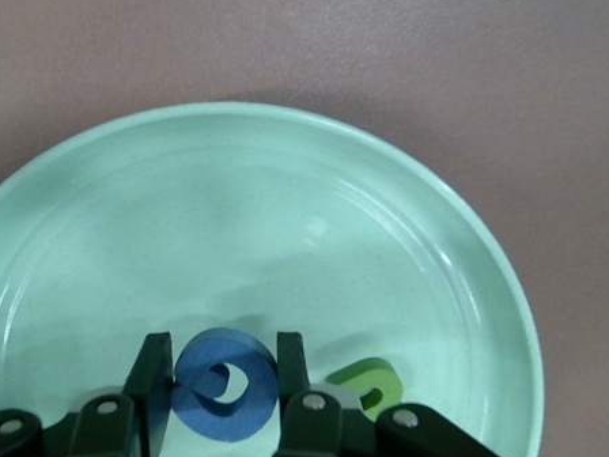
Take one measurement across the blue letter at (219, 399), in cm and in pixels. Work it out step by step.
Physical size ≈ 3.2 cm
Endpoints: (206, 437), (244, 334)
Size in the image = √((244 - 206)² + (437 - 334)²) = 110 px
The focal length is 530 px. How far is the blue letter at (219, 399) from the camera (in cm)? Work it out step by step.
Depth = focal length · physical size / size in the image = 530 · 3.2 / 110 = 15.4 cm
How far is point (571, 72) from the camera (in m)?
0.173
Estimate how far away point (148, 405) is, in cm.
12.4
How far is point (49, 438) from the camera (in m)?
0.112
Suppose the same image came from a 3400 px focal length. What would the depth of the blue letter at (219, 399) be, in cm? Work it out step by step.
Depth = focal length · physical size / size in the image = 3400 · 3.2 / 110 = 98.9 cm
